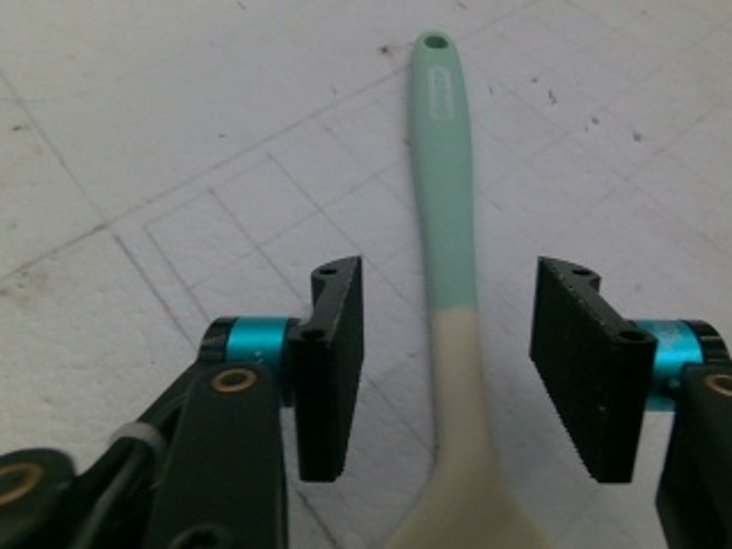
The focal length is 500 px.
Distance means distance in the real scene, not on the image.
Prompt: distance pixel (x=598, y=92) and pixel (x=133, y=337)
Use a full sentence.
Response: The Euclidean distance from pixel (x=598, y=92) to pixel (x=133, y=337) measures 15.8cm.

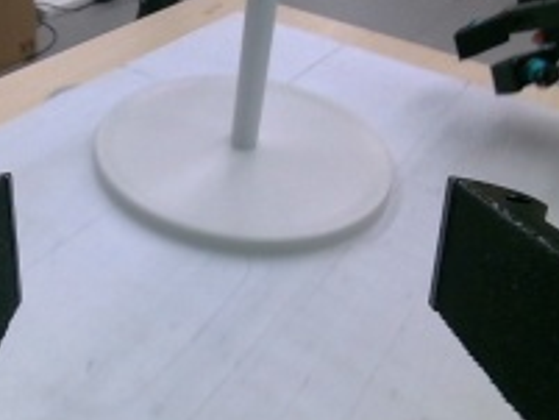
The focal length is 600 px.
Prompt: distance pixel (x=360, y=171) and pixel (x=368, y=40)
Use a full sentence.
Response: The Euclidean distance from pixel (x=360, y=171) to pixel (x=368, y=40) measures 31.9cm.

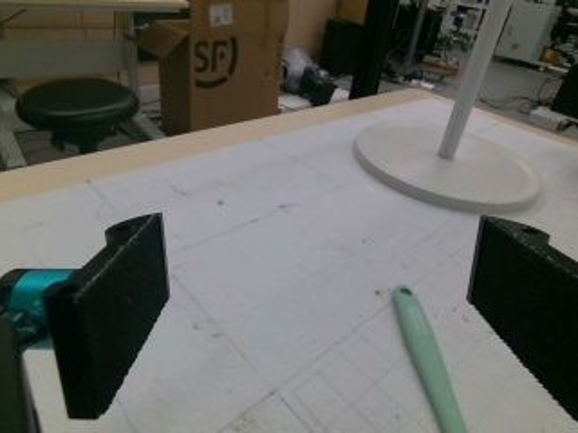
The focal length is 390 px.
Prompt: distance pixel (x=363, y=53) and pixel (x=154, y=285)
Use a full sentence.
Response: The Euclidean distance from pixel (x=363, y=53) to pixel (x=154, y=285) measures 152.3cm.

